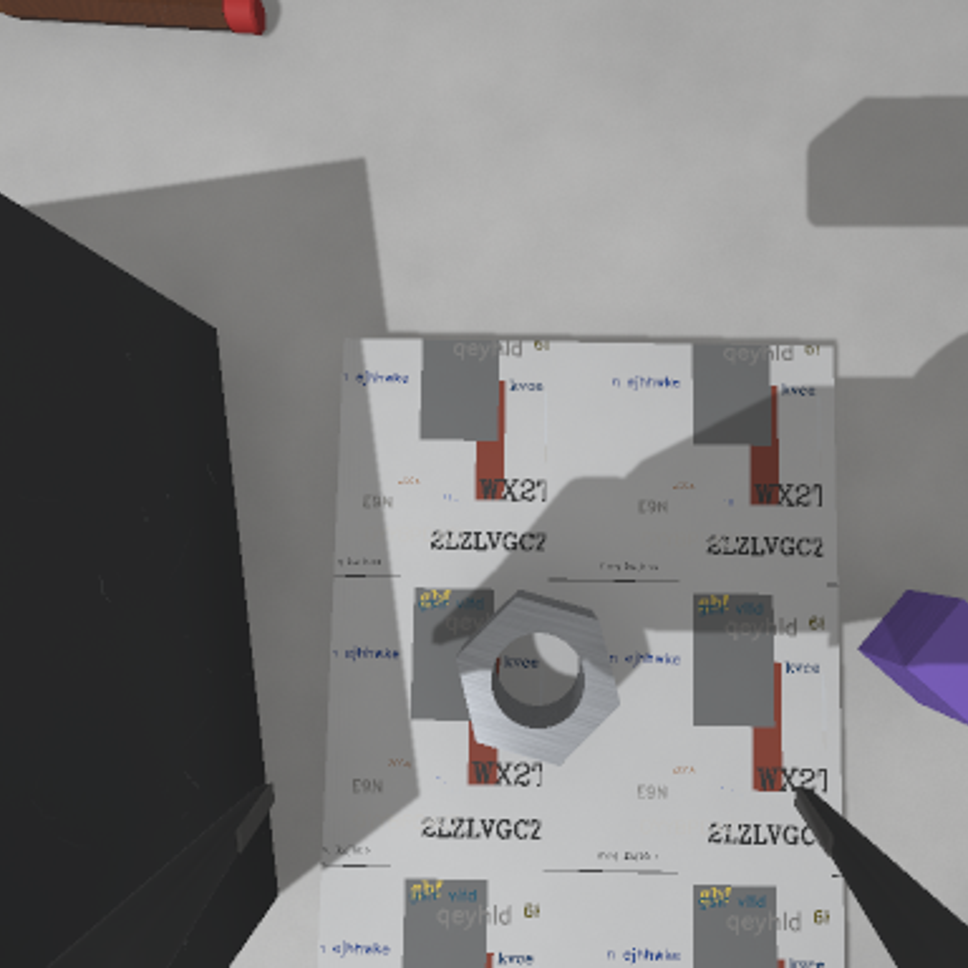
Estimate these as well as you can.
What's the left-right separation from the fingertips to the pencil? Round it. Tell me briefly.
Should be 13 cm left.

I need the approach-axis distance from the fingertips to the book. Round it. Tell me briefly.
6 cm.

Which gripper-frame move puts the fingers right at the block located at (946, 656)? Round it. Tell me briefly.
11 cm right, 1 cm up and 4 cm forward in the hand's frame.

